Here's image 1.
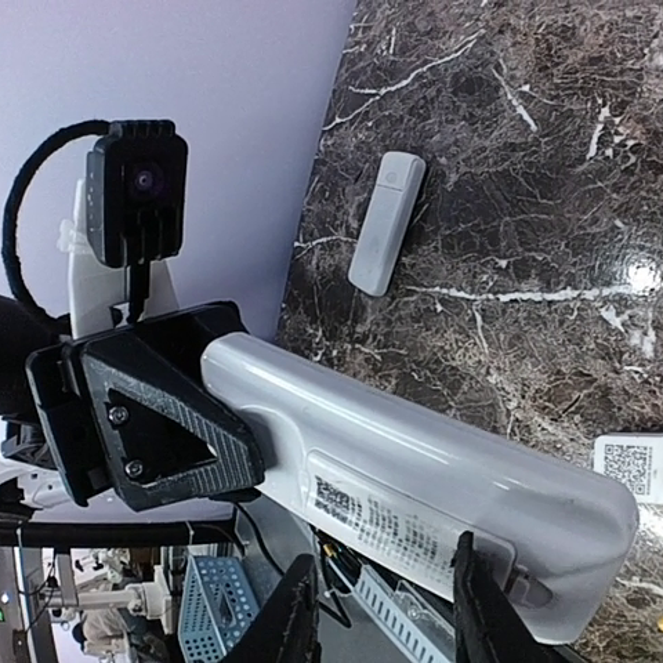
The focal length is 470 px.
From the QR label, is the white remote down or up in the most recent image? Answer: up
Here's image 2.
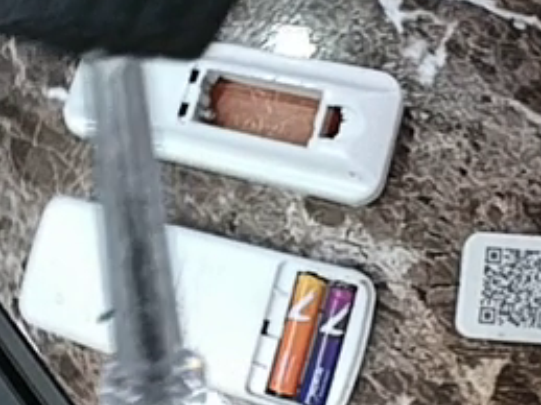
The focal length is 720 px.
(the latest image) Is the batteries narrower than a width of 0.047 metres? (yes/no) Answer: Yes.
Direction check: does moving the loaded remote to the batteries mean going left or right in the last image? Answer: right
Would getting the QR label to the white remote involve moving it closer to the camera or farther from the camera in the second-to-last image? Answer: farther
